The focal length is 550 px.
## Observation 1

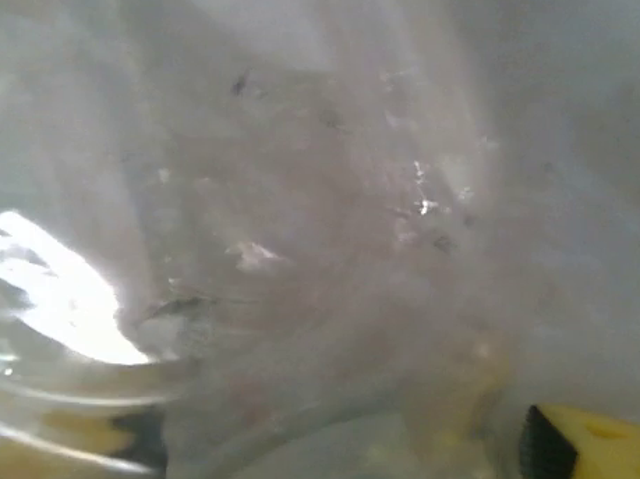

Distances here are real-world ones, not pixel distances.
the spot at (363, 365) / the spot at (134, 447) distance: 0.04 m
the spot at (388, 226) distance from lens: 0.09 m
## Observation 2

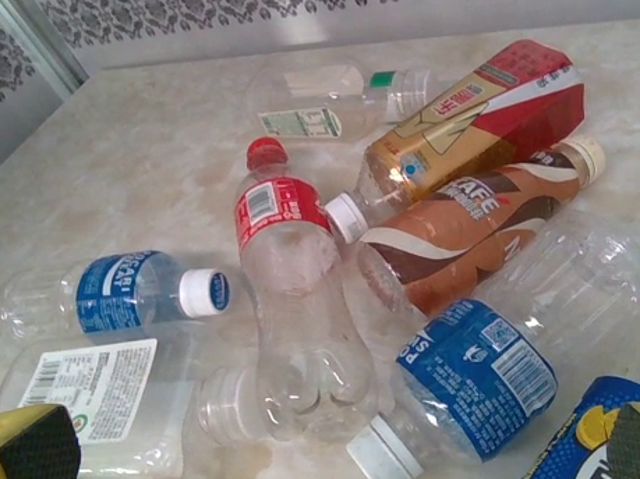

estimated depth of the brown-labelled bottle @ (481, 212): 0.29 m
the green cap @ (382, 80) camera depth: 0.42 m
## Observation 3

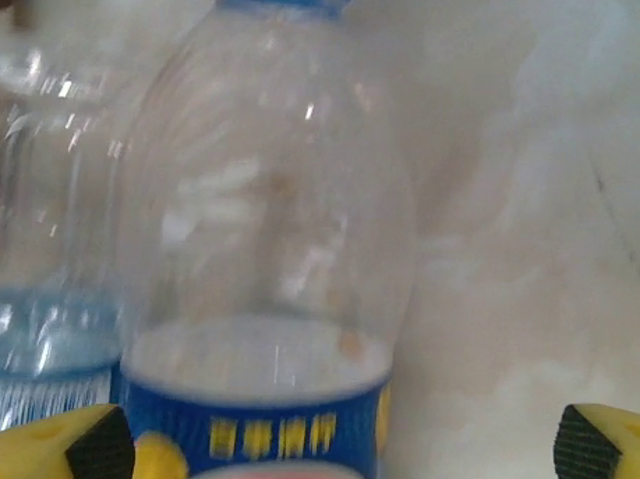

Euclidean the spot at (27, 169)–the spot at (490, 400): 0.12 m
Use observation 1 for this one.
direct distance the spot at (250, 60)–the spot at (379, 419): 0.06 m
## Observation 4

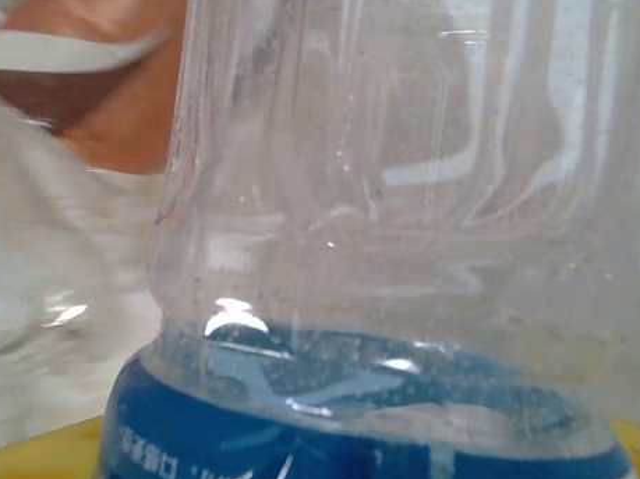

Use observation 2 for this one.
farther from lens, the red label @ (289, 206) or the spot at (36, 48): the spot at (36, 48)
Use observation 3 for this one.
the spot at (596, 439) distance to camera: 0.08 m
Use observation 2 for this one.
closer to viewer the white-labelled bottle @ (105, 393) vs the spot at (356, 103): the white-labelled bottle @ (105, 393)
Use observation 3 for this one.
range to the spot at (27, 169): 0.13 m
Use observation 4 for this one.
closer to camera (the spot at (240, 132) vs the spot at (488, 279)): the spot at (488, 279)
